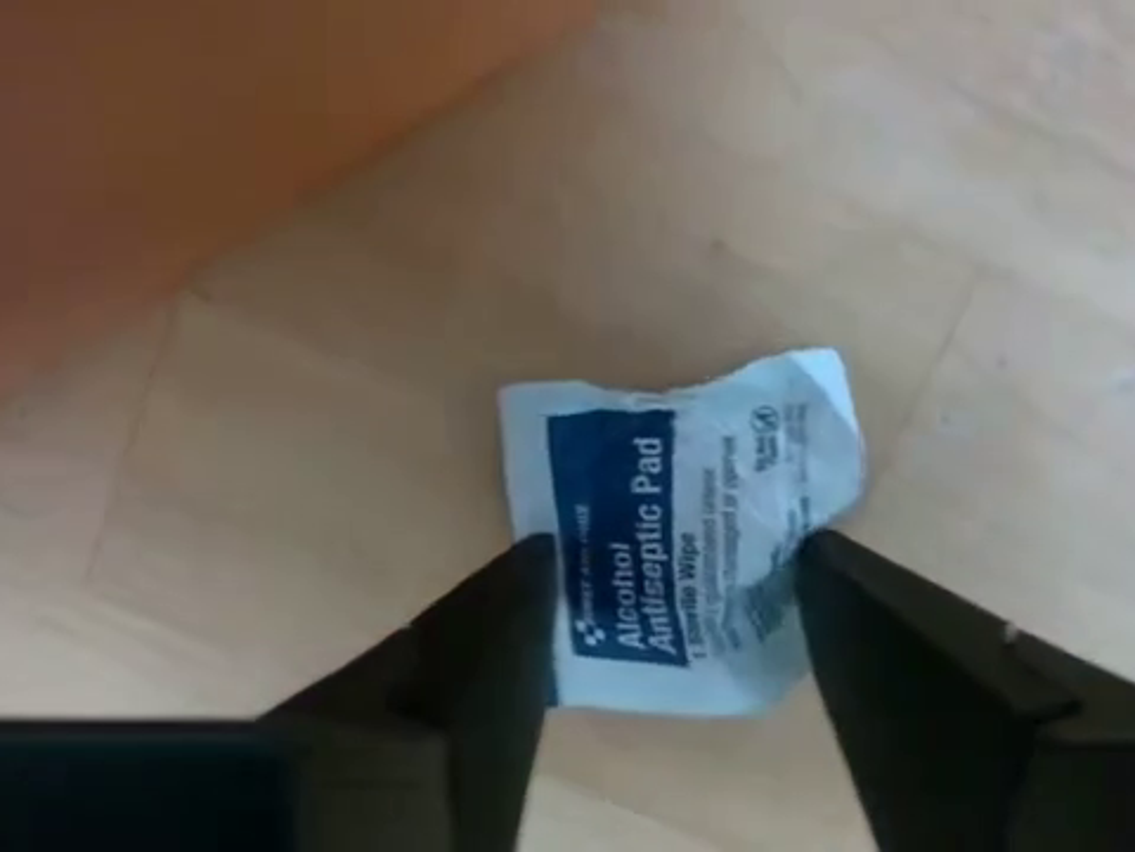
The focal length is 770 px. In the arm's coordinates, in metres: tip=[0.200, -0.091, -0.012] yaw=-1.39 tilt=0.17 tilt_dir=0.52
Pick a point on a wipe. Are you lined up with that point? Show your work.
Wipe: at (684, 564)
Where the gripper would land: (672, 560)
Offset right in the image ≈ 0.001 m
Offset up in the image ≈ 0.005 m
Image right, in the arm's axes = (cos(yaw), sin(yaw)) = (cos(-1.39), sin(-1.39)) = (0.180, -0.984)
Image up, in the arm's axes = (-sin(yaw), cos(yaw)) = (0.984, 0.180)
Move = offset right * image right + offset up * image up = 0.001 * (0.180, -0.984) + 0.005 * (0.984, 0.180) = (0.005, 0.000) m
Goal = tip + move = (0.200, -0.091) + (0.005, 0.000) = (0.205, -0.091) m
Distance to move = sqrt(0.005^2 + 0.000^2) = 0.005 m
Lined up (within 0.02 m)? 0.005 < 0.02, so yes
